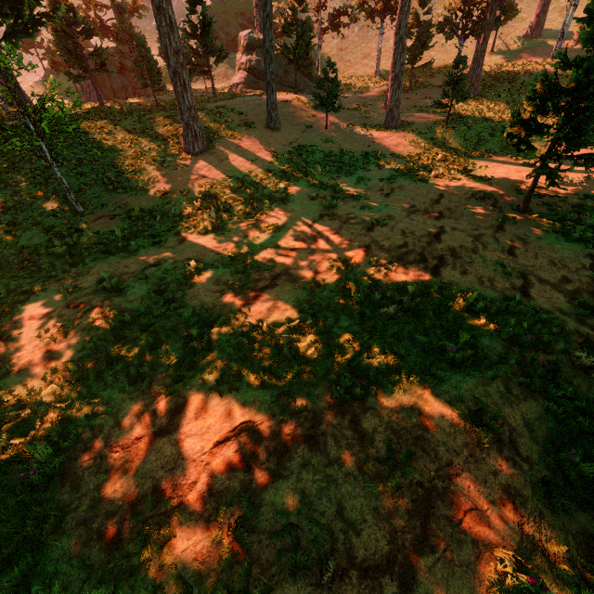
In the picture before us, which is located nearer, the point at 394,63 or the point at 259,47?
the point at 394,63

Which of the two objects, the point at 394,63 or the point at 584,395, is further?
the point at 394,63

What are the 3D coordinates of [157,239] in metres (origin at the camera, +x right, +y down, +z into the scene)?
(-5.17, -2.11, 10.98)

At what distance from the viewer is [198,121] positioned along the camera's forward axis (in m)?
15.3

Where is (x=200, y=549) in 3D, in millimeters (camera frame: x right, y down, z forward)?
(-1276, 3326, 3906)

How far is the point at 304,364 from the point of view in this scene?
234 inches

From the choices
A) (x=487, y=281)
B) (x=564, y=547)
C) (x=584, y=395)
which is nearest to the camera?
(x=564, y=547)

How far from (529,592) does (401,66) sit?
75.5 feet

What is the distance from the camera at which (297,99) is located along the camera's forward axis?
74.0ft

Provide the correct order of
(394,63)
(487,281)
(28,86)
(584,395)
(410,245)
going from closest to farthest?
(584,395) < (487,281) < (410,245) < (394,63) < (28,86)

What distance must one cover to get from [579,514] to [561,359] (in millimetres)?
2600

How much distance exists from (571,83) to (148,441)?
13.7 meters

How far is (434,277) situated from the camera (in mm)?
7738

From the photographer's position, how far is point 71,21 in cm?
1778

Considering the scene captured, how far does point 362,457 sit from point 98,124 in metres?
21.5

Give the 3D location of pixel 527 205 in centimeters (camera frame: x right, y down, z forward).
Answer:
(877, -347, 1129)

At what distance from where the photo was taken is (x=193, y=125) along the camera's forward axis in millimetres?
15227

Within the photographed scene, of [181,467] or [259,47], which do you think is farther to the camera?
[259,47]

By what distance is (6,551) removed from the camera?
399 cm

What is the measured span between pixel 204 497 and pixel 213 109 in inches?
838

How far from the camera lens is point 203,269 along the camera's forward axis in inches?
356

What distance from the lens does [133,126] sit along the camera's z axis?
56.4 feet

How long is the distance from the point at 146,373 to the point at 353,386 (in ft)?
13.8
